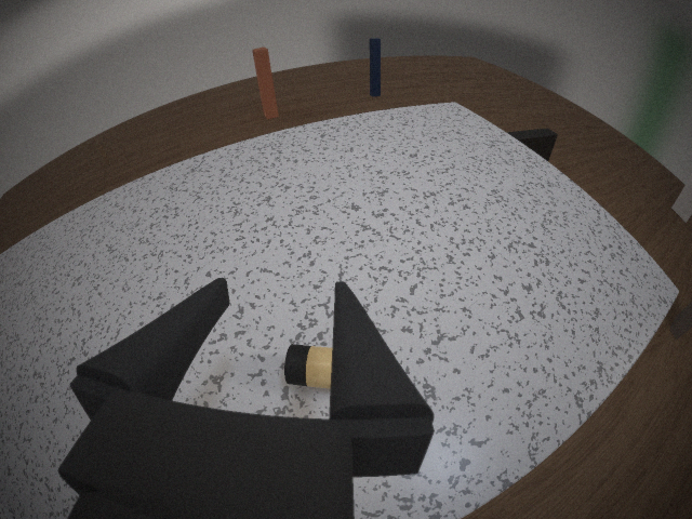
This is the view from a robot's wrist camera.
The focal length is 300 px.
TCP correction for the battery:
right: 7 mm / down: 78 mm
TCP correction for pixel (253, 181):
left: 102 mm / up: 30 mm
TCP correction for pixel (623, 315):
right: 364 mm / down: 78 mm
